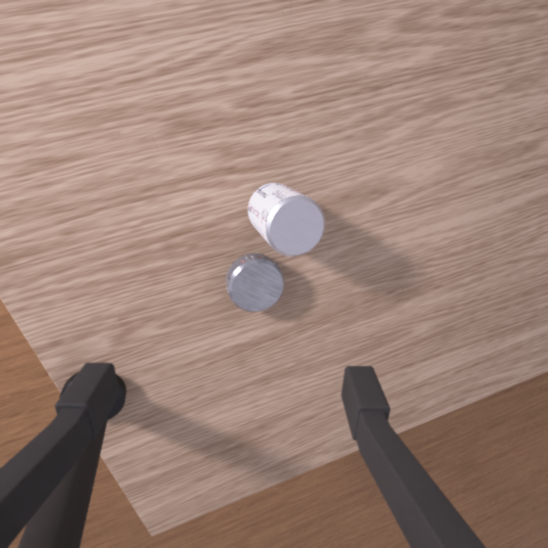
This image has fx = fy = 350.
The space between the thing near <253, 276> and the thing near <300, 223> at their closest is 3.1 cm.
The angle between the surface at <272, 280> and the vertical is 90 deg.
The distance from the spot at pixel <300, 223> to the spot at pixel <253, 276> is 12.6 cm.
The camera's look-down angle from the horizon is 63 deg.
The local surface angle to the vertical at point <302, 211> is 90 deg.
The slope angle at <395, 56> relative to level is 0 deg.
